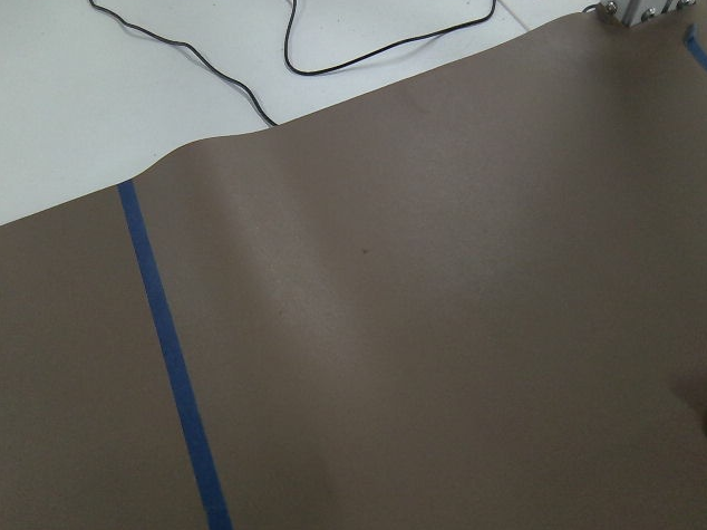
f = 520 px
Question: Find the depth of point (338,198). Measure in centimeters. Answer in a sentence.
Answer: Relative to the camera, point (338,198) sits at a depth of 32.4 centimeters.

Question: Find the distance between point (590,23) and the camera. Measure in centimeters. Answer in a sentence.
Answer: In camera coordinates, point (590,23) has a depth of 38.5 centimeters.

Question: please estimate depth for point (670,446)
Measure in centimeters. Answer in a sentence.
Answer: Point (670,446) has a depth from the camera of 24.2 centimeters.

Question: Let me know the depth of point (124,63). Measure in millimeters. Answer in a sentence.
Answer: From the lens, point (124,63) is about 558 millimeters away.

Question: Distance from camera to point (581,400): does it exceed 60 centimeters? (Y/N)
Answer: N.

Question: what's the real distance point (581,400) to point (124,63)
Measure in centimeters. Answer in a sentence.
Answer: The real-world distance between point (581,400) and point (124,63) is approximately 54.8 centimeters.

